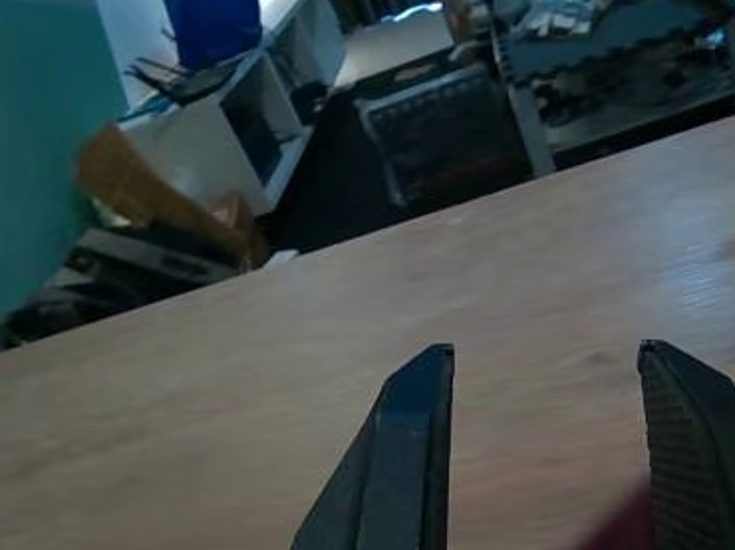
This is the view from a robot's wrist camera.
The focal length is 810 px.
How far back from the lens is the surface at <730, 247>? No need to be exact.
Around 27cm.
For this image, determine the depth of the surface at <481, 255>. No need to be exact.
It's roughly 34cm from the lens.
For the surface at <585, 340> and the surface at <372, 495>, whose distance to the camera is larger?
Farther: the surface at <585, 340>
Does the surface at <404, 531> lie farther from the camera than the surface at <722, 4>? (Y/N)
N
